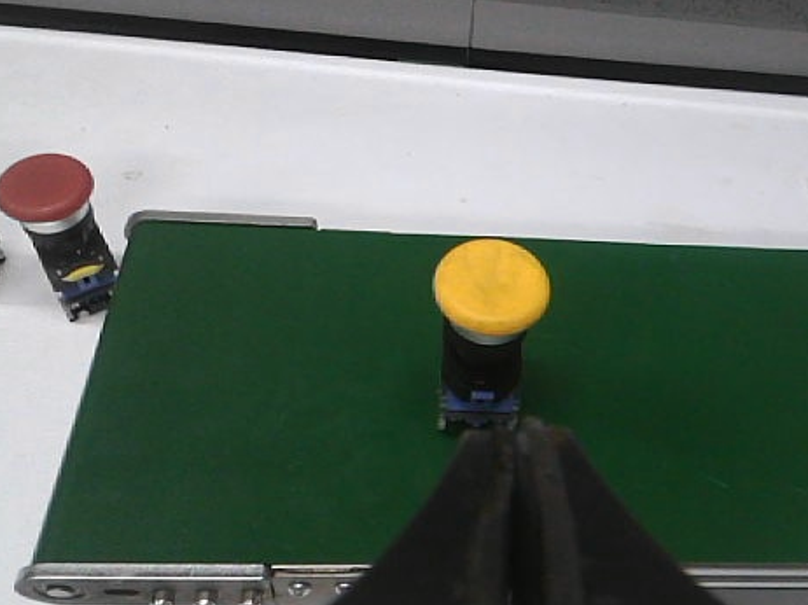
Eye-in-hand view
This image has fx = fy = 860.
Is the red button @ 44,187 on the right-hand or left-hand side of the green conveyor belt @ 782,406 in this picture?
Left.
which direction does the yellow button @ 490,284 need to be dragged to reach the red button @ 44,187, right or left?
Left.
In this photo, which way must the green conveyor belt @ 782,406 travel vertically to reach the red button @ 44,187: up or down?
Up.
